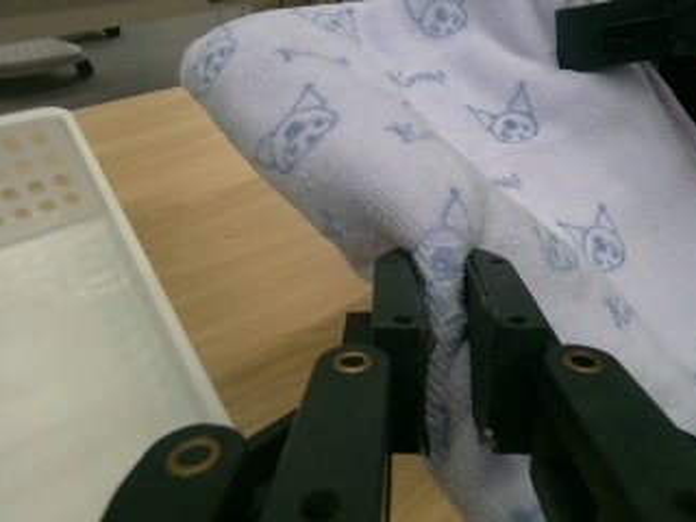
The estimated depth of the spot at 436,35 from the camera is 0.193 m.
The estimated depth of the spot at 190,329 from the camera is 0.293 m.
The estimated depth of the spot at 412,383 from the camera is 0.078 m.
